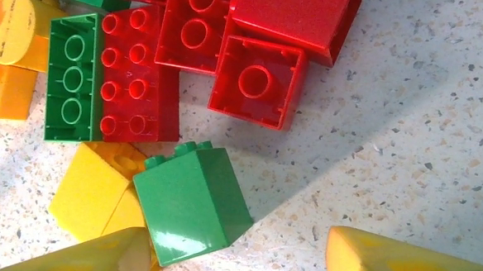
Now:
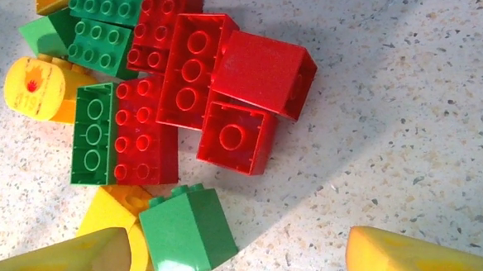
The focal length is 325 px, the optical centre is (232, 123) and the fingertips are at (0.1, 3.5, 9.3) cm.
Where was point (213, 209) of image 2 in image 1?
[224, 173]
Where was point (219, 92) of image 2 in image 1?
[243, 22]
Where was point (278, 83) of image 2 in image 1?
[323, 10]
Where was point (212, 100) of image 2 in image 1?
[230, 34]
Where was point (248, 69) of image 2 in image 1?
out of view
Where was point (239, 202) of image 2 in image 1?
[256, 165]
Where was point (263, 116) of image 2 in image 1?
[298, 56]
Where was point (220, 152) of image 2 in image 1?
[239, 101]
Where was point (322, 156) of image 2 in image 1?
[364, 110]
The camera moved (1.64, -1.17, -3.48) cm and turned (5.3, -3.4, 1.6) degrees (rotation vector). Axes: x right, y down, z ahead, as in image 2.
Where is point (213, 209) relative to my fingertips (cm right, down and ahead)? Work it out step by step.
Same point in image 1: (224, 173)
Lens distortion: small
With the camera's turn undone = (224, 173) rotated by (-5.3, 3.4, -1.6) degrees = (245, 204)
Parallax in x = 245 - 213 = 32 px
Pixels from centre = 245 - 232 = 13 px
Depth = (focal length * move right - pixels from centre * move ahead) / parallax = (325 * 1.64 - 13 * (-3.48)) / 32 = (533 - (-45.24)) / 32 = 578.24 / 32 = 18.1 cm
Right of the camera = (x - centre x) * depth / focal length = (213 - 232) * 18.1 / 325 = -1.1 cm
Down from the camera = (y - centre y) * depth / focal length = (209 - 123) * 18.1 / 325 = 4.8 cm
From the fingertips = (right, down, depth) - fingertips = (-1.1, 4.8, 18.1) - (0.1, 3.5, 9.3) = (-1.2, 1.3, 8.8) cm
Between the fingers? no
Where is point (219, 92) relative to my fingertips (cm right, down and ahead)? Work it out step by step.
Same point in image 1: (243, 22)
Lens distortion: small
With the camera's turn undone = (243, 22) rotated by (-5.3, 3.4, -1.6) degrees = (260, 53)
Parallax in x = 260 - 219 = 41 px
Pixels from centre = 260 - 232 = 28 px
Depth = (focal length * move right - pixels from centre * move ahead) / parallax = (325 * 1.64 - 28 * (-3.48)) / 41 = (533 - (-97.44)) / 41 = 630.44 / 41 = 15.4 cm
Right of the camera = (x - centre x) * depth / focal length = (219 - 232) * 15.4 / 325 = -0.6 cm
Down from the camera = (y - centre y) * depth / focal length = (92 - 123) * 15.4 / 325 = -1.5 cm
From the fingertips = (right, down, depth) - fingertips = (-0.6, -1.5, 15.4) - (0.1, 3.5, 9.3) = (-0.7, -5.0, 6.1) cm
Between the fingers? no
